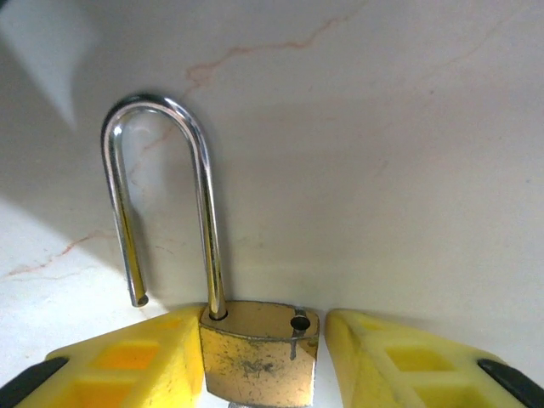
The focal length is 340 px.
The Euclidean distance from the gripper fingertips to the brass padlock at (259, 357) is 1.1 cm.
